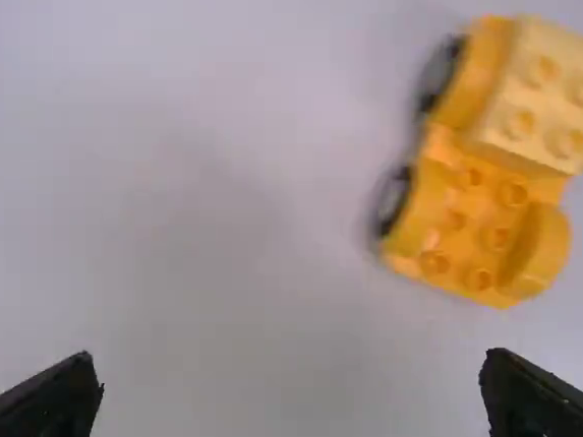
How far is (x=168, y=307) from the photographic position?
159 mm

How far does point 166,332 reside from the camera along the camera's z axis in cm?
16.0

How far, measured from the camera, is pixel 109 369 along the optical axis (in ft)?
0.53

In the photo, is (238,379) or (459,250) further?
(238,379)

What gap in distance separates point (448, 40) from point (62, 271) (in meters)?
0.18

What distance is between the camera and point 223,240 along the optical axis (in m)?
0.16

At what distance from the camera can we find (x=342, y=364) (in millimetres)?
161

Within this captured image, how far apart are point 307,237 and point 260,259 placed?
0.068 feet

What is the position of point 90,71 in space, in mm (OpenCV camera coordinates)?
(-79, -58, 155)

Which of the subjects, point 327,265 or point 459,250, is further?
point 327,265

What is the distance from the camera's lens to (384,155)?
0.16 metres

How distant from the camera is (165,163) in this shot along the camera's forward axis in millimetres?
157

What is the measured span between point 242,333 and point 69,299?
0.236 ft

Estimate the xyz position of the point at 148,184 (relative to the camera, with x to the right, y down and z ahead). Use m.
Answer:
(-0.057, -0.013, 0.157)

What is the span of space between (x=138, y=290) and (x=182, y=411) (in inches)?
2.11

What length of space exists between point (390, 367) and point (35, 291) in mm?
148

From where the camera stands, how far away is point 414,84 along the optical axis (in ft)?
0.51

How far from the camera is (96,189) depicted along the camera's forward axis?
15.7 centimetres

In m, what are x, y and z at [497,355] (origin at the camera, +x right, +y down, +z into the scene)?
(0.046, 0.031, 0.088)

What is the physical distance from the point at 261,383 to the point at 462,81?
0.13 metres

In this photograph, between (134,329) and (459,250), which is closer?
(459,250)
